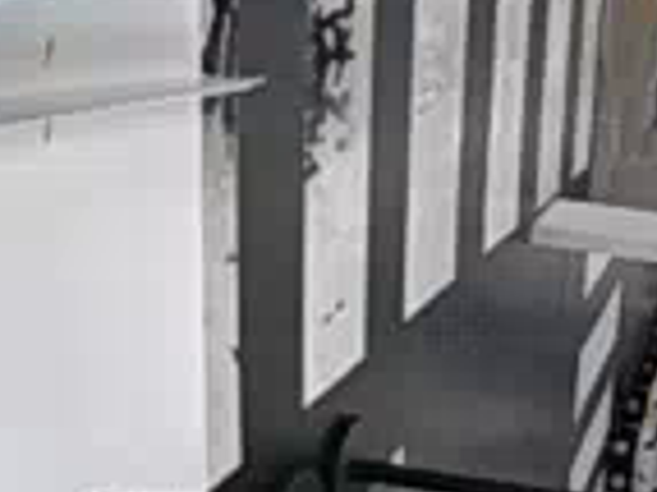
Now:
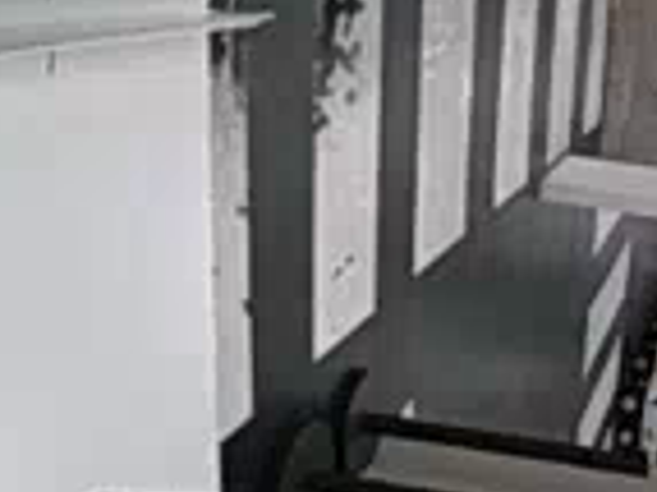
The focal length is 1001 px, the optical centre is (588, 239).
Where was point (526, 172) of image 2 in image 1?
[516, 217]
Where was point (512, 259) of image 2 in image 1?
[502, 304]
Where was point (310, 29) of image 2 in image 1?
[300, 80]
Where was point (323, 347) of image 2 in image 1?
[313, 393]
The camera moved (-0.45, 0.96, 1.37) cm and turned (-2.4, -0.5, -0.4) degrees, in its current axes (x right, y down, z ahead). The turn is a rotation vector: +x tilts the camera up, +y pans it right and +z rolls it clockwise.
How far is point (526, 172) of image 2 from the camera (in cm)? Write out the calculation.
In image 1: (516, 217)
Lens distortion: small
With the camera's turn undone = (516, 217) rotated by (2.4, 0.5, 0.4) degrees = (525, 175)
Parallax in y = 175 - 172 = 3 px, too small to triangulate
Depth ~ 469.4 cm
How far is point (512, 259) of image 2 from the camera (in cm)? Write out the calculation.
In image 1: (502, 304)
Lens distortion: small
With the camera's turn undone = (502, 304) rotated by (2.4, 0.5, 0.4) degrees = (511, 261)
Parallax in y = 261 - 259 = 2 px, too small to triangulate
Depth ~ 466.1 cm
